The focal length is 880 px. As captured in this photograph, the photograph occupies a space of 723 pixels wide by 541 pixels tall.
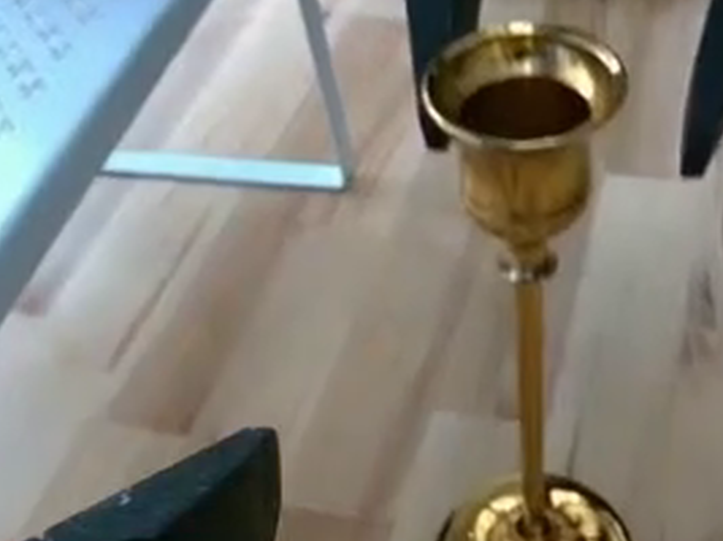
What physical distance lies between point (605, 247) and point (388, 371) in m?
0.111

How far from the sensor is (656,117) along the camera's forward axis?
43.1cm

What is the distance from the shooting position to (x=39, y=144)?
215 mm

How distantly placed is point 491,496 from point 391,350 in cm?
8.2

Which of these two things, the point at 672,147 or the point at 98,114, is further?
the point at 672,147

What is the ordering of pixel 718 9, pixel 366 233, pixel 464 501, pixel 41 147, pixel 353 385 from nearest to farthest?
pixel 718 9 → pixel 41 147 → pixel 464 501 → pixel 353 385 → pixel 366 233

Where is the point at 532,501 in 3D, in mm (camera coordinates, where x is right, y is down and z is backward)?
(49, 67, -246)

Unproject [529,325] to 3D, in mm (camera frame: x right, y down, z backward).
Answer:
(36, 12, -186)

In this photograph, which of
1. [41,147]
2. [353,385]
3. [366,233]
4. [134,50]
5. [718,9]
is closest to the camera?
[718,9]

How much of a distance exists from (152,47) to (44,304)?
0.636 feet

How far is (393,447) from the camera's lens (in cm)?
32.4

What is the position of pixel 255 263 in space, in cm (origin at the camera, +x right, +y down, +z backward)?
(-4.5, -0.2, -40.2)

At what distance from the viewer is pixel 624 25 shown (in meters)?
0.488

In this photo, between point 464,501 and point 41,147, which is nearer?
point 41,147

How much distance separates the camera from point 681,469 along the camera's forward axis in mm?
296

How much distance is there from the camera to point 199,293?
1.296 feet

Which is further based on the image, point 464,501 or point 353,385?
point 353,385

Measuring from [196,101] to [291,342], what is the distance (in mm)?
183

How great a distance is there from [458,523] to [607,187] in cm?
18.5

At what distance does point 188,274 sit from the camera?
1.326ft

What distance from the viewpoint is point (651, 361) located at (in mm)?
330

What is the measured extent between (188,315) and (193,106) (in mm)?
148

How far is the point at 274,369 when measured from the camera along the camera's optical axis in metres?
0.360
